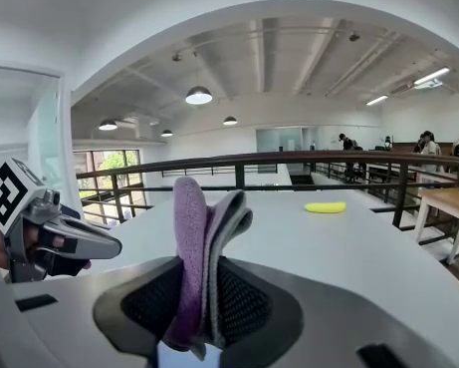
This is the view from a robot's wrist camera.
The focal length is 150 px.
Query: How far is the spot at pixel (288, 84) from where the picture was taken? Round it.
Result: Approximately 5.3 meters.
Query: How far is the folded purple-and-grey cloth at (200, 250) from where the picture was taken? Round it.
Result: Approximately 0.1 meters.
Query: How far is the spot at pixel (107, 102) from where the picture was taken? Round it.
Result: Approximately 3.8 meters.
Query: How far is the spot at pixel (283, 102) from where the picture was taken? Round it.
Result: Approximately 6.1 meters.
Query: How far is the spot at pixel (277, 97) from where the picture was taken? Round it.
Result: Approximately 6.1 meters.
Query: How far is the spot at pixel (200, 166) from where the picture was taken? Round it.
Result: Approximately 1.1 meters.
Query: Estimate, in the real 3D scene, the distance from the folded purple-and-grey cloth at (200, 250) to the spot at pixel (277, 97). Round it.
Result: 7.4 meters or so.
